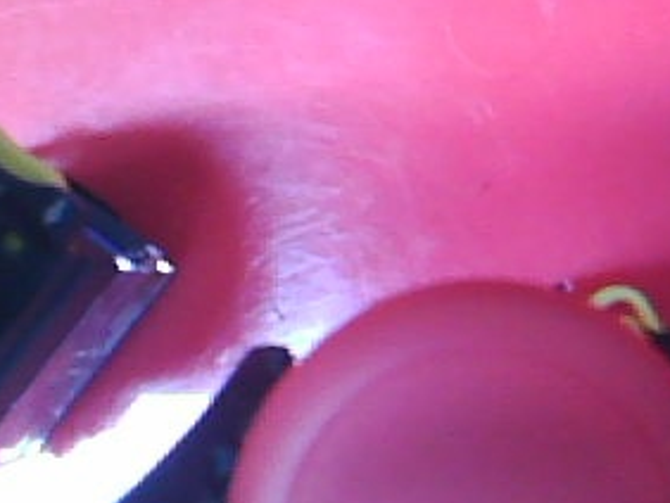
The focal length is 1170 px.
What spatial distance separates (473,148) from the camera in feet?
0.537

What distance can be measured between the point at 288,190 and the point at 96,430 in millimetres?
41

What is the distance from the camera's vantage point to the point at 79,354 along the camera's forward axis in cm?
15.4

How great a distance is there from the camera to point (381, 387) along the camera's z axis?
3.54 inches

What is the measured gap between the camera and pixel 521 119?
6.42 inches

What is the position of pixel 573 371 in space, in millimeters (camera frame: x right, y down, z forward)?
(18, 9, 89)

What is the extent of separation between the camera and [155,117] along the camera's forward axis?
0.170 m

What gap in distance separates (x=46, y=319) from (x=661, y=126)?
85mm

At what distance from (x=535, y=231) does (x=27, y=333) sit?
0.068 m

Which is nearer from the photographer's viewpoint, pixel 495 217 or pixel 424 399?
pixel 424 399

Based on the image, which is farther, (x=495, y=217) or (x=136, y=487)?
(x=495, y=217)

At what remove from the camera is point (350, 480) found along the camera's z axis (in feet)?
0.288

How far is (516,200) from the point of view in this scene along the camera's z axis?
0.163 m

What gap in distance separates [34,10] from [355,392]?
0.105m

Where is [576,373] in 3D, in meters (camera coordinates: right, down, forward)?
(0.018, 0.009, 0.089)

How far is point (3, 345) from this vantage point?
13.3 cm

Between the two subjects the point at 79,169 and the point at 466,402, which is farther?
the point at 79,169

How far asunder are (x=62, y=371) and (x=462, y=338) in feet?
0.248

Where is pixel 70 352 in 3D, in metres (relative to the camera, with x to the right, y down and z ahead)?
(-0.032, 0.012, 0.150)

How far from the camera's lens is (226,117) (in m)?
0.169
